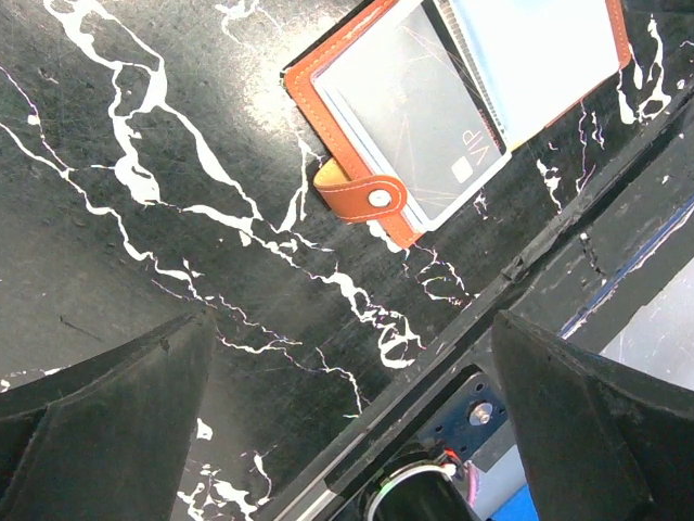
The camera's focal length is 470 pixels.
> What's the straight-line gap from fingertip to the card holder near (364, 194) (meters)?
0.06
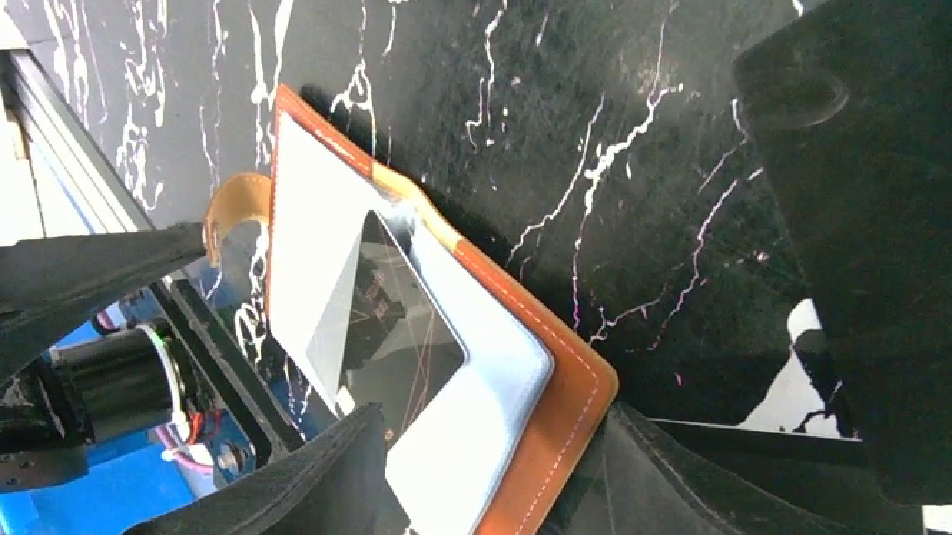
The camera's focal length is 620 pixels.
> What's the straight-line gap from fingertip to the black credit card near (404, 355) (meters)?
0.05
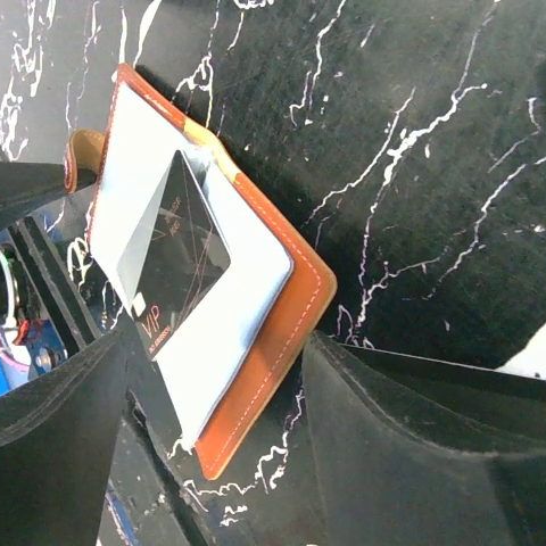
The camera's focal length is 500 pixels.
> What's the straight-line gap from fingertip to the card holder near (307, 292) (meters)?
0.03
